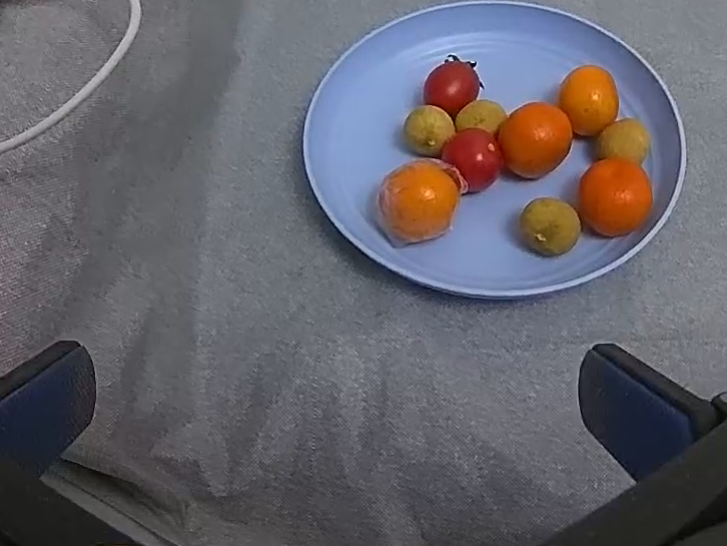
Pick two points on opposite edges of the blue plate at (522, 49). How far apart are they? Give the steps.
Actual size: about 19.5 cm
Edges: (303, 150), (685, 150)
Apparent size = 685 - 303 = 382 px
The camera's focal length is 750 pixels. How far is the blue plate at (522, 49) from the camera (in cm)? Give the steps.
Depth = focal length * actual size / apparent size = 750 * 19.5 / 382 = 38.3 cm
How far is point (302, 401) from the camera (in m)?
0.320
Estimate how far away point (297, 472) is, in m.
0.304
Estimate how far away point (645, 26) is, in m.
0.440
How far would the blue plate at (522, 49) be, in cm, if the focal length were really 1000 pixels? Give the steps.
Depth = focal length * actual size / apparent size = 1000 * 19.5 / 382 = 51.0 cm
